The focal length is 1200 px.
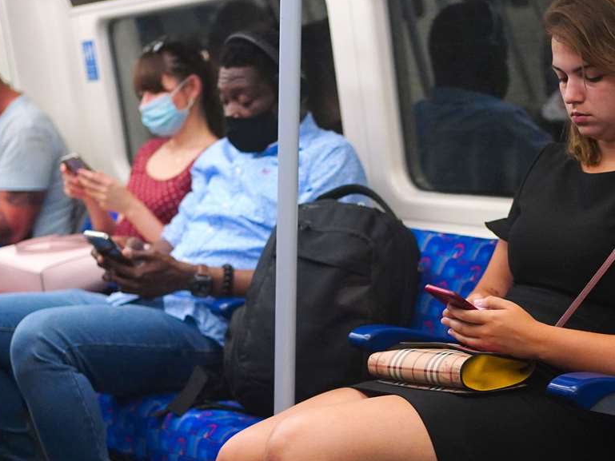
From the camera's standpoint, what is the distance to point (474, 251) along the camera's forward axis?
3336mm

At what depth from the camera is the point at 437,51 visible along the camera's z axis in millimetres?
3899

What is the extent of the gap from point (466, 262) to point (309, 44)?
1.34m

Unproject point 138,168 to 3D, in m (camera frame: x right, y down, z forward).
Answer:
(-0.64, -0.23, 4.57)

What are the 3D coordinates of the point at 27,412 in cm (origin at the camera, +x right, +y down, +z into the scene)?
(-86, 56, 367)

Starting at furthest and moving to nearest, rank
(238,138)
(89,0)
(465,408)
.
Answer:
(89,0), (238,138), (465,408)

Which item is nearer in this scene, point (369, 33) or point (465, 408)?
point (465, 408)

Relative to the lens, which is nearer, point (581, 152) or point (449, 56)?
point (581, 152)

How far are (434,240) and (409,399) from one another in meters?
1.18

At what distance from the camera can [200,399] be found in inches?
134

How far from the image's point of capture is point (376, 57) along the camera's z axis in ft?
13.1

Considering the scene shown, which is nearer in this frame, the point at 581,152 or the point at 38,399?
the point at 581,152

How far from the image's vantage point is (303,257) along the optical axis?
316 cm

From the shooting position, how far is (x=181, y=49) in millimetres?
4298

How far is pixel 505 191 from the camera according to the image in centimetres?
372

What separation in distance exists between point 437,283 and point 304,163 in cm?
59

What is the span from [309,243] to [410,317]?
0.39 m

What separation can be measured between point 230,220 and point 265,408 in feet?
2.42

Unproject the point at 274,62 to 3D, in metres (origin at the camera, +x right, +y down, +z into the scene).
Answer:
(-0.10, -0.53, 3.80)

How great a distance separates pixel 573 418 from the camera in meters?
2.40

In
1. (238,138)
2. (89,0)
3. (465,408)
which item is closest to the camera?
(465,408)

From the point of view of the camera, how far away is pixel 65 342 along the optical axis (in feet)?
10.9

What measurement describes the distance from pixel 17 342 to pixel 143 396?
0.43m
